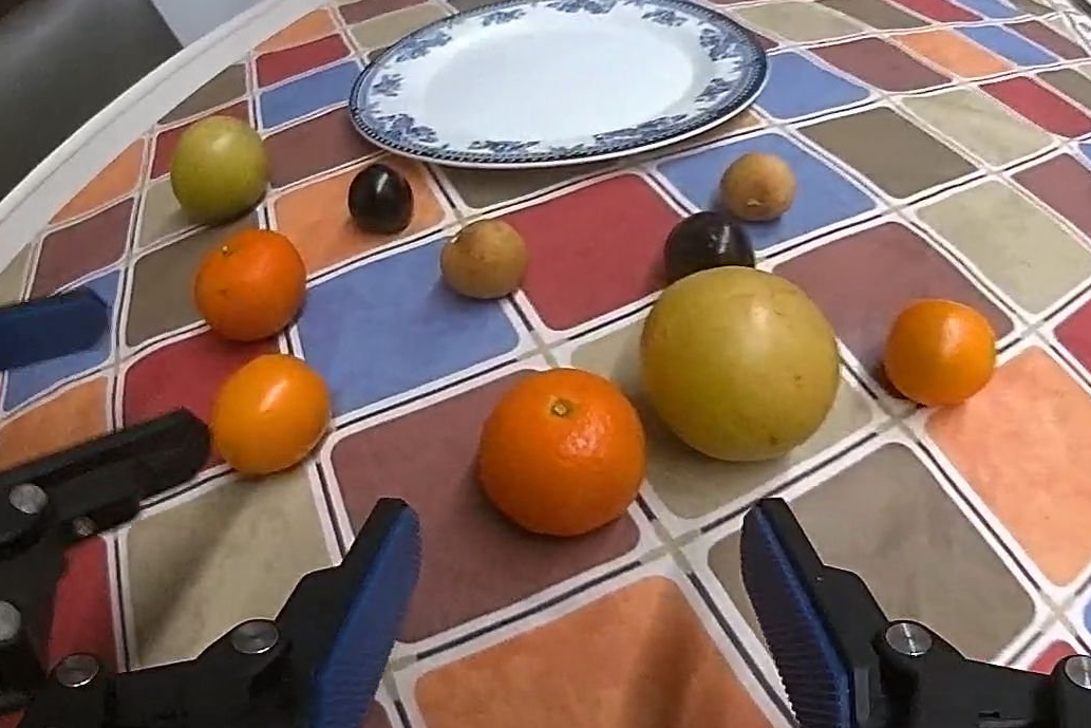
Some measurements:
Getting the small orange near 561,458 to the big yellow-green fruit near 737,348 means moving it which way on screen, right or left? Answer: right
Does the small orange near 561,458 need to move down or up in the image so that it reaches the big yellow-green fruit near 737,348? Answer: up
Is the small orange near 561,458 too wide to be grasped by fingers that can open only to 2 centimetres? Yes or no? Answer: yes
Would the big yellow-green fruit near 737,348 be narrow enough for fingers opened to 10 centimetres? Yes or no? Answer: yes
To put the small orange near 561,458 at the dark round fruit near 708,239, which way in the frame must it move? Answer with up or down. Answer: up
